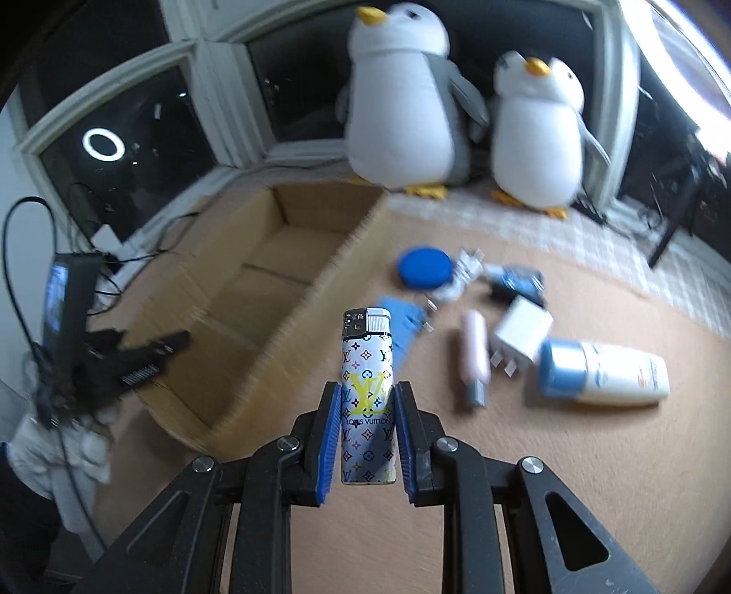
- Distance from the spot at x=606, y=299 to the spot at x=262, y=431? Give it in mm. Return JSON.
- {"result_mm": 328}
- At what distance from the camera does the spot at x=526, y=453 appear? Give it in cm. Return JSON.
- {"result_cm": 15.3}
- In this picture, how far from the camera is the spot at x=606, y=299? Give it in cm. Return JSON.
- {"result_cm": 20.7}
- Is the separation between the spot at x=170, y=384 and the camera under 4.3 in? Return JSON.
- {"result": false}
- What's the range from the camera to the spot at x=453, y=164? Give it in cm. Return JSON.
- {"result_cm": 31.0}
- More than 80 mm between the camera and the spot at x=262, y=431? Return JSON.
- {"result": true}
